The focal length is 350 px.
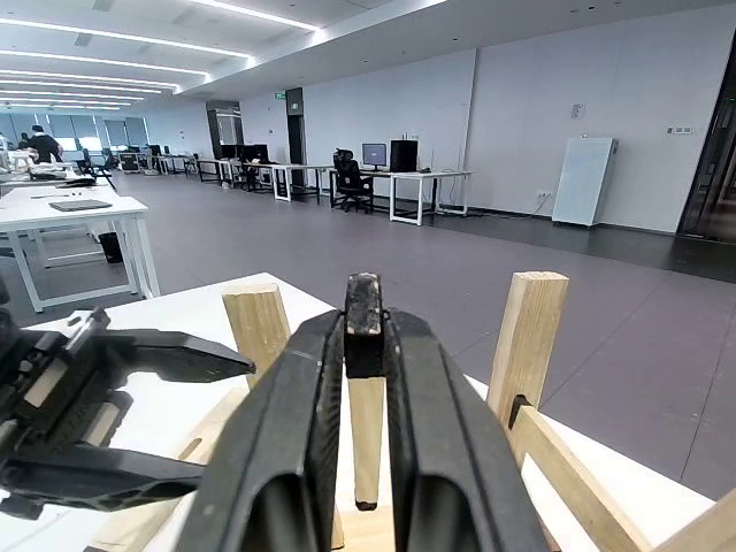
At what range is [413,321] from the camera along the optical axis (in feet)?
0.28

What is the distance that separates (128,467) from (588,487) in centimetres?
23.2

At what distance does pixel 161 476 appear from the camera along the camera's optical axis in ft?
0.45

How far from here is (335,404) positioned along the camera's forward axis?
75 millimetres

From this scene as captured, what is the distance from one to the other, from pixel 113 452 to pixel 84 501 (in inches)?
0.90

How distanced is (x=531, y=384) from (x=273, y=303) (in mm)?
200

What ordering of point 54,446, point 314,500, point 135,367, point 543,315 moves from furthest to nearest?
point 543,315
point 135,367
point 54,446
point 314,500

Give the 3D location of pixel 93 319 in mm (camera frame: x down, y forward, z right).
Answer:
(12, 182, -142)

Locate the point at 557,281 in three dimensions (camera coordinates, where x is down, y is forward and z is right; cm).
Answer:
(-1.0, 24.6, 13.4)

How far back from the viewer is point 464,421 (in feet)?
0.20

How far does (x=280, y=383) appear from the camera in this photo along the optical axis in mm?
67

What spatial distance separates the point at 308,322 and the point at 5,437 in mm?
145

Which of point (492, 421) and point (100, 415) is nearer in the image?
point (492, 421)

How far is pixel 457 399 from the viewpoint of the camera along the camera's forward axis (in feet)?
0.21

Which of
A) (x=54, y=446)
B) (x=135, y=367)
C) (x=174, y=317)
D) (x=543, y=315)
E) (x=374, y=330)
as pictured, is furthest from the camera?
(x=174, y=317)

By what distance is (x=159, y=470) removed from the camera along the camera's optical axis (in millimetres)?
138

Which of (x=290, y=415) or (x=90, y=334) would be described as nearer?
(x=290, y=415)

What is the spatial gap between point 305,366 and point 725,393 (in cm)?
219.3

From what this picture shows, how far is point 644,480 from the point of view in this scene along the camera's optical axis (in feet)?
1.18

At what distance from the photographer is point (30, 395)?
14.6 cm

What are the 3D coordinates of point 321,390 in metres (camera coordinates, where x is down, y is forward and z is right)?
(0.018, 0.066, -0.009)

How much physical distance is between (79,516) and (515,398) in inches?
15.79
